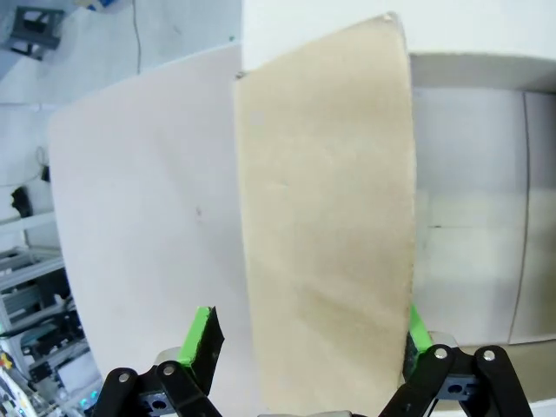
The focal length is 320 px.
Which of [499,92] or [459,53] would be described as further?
[499,92]

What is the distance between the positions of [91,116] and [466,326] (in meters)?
0.523

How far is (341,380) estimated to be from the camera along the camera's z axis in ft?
0.495

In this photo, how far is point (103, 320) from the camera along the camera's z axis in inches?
17.51

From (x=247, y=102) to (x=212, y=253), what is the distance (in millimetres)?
202

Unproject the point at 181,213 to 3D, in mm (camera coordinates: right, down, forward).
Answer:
(-110, 0, 346)

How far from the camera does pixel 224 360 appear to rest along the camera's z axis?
369mm

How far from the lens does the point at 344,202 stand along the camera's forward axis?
0.134 meters

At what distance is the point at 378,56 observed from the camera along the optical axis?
10.3 centimetres

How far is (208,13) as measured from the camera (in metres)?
1.155

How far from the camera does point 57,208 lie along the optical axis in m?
0.439

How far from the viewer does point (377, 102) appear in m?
0.108

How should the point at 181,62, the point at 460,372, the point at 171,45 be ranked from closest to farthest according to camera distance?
the point at 460,372 < the point at 181,62 < the point at 171,45

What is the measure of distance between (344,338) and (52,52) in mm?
2345

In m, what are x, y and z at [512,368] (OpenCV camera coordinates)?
(0.078, 0.052, 0.074)

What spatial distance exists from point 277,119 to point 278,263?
8.1 centimetres

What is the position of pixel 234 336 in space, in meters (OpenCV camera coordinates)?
(-0.052, 0.147, 0.354)

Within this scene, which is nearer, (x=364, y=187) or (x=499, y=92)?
(x=364, y=187)

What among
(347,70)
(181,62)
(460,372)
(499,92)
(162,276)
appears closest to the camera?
(460,372)

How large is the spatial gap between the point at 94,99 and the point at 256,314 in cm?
36.8

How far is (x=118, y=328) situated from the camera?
433 mm

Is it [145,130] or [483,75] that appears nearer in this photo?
[483,75]

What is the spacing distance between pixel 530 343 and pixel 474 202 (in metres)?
0.173
